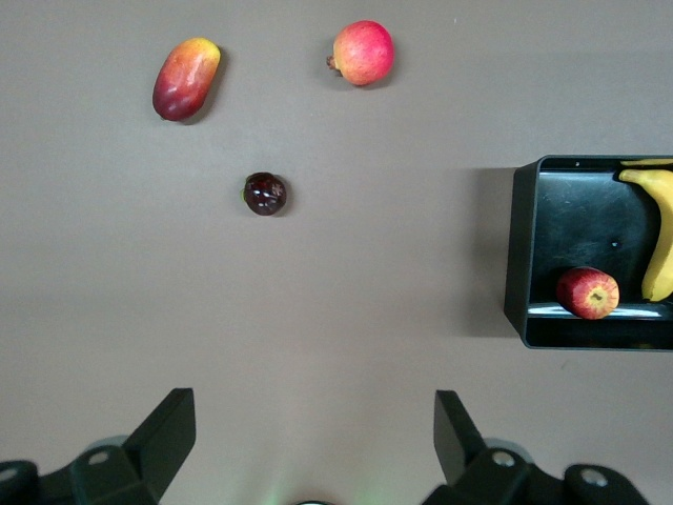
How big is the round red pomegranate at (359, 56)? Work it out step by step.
True span ≈ 7.5 cm
Edge pixels: (344, 77), (383, 27)
Apparent span = √((383 - 344)² + (77 - 27)²) = 63 px
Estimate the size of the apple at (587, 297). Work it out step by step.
True span ≈ 7.1 cm
Edge pixels: (587, 266), (587, 319)
Apparent span = 319 - 266 = 53 px
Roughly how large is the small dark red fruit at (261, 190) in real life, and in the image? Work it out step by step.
True span ≈ 6.2 cm
Edge pixels: (248, 177), (280, 209)
Apparent span = √((280 - 248)² + (209 - 177)²) = 45 px
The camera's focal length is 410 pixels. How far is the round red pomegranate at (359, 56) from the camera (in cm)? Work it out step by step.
Depth = focal length · true span / apparent span = 410 · 7.5 / 63 = 48.8 cm
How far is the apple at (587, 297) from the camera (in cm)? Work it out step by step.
Depth = focal length · true span / apparent span = 410 · 7.1 / 53 = 54.9 cm
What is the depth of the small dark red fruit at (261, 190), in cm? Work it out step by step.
Depth = focal length · true span / apparent span = 410 · 6.2 / 45 = 56.5 cm
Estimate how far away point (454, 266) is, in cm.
60.9
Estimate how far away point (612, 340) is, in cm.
53.7
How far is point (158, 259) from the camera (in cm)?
63.5
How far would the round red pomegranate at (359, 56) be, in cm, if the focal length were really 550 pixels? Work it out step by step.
Depth = focal length · true span / apparent span = 550 · 7.5 / 63 = 65.5 cm
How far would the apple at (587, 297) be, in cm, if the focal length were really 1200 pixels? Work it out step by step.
Depth = focal length · true span / apparent span = 1200 · 7.1 / 53 = 160.8 cm
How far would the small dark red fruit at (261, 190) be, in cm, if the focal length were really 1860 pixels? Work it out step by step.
Depth = focal length · true span / apparent span = 1860 · 6.2 / 45 = 256.3 cm
